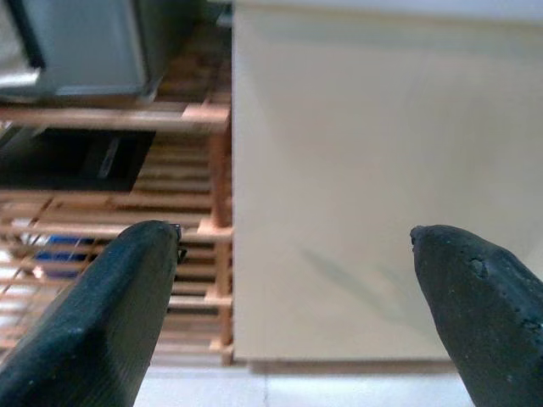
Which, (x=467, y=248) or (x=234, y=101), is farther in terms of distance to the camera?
(x=234, y=101)

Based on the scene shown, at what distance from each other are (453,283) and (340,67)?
27.0cm

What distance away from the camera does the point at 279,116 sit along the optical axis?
346 millimetres

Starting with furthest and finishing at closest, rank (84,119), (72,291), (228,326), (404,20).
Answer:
(228,326)
(84,119)
(404,20)
(72,291)

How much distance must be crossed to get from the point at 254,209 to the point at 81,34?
261mm

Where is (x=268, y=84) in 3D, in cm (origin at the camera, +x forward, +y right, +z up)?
(32.3, -0.3, 10.8)

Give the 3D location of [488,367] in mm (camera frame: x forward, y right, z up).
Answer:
(70, 44, -34)

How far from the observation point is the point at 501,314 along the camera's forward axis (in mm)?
65

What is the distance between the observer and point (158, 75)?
40.5 centimetres

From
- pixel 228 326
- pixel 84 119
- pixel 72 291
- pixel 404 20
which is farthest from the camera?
pixel 228 326

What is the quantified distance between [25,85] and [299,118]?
29.1cm

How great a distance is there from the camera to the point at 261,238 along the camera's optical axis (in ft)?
1.558

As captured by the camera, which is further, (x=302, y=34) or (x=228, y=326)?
(x=228, y=326)

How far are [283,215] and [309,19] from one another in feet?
0.761

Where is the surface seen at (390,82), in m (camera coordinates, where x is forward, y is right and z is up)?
(0.322, 0.112, 0.110)

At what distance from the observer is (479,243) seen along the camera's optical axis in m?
0.077

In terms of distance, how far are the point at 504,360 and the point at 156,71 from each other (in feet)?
1.383

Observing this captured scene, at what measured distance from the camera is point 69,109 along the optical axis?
40.1 cm

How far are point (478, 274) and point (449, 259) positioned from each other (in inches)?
0.40

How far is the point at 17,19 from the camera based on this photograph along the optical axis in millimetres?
324

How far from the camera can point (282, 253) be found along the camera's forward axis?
49.6cm

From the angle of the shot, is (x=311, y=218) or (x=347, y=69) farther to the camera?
(x=311, y=218)

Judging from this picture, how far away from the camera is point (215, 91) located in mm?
431
